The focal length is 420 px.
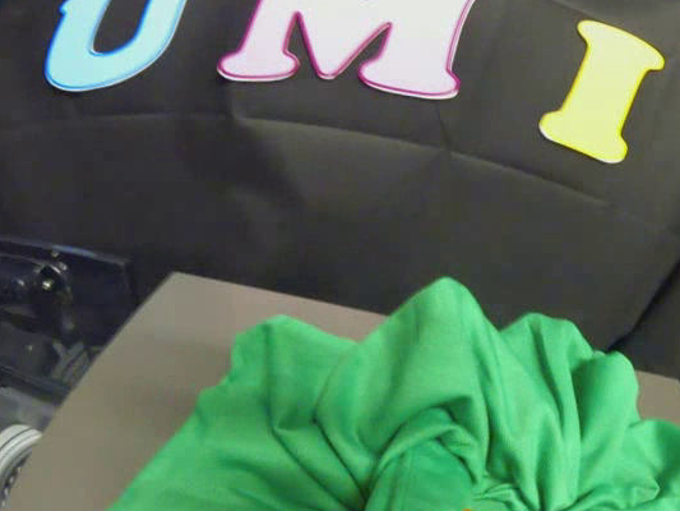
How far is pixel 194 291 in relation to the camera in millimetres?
272

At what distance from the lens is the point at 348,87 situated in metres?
0.603

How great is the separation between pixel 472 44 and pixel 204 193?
19.83 inches

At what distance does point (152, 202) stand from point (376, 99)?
425 millimetres

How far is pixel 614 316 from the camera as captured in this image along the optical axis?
2.431ft

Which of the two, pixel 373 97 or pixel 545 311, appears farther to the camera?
pixel 545 311

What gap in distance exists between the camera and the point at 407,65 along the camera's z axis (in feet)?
1.900

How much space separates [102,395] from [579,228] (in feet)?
2.452

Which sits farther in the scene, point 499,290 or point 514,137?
point 499,290

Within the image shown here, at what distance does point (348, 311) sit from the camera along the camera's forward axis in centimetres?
26.8

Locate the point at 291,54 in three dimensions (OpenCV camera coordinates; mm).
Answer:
(-93, -363, 579)

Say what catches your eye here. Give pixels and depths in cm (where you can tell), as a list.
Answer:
- crumpled green shirt (420, 437)
- grey table (114, 424): 16.3 cm
- black cloth wall (369, 194): 68.8 cm

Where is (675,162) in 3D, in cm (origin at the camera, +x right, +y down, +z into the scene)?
(56.4, -23.7, 55.7)

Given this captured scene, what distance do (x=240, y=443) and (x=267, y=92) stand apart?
61.0 centimetres

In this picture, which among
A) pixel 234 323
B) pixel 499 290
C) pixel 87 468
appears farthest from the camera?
pixel 499 290

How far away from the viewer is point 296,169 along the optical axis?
26.52 inches

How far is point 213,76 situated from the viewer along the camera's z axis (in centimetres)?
59.5

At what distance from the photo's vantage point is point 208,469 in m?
0.130
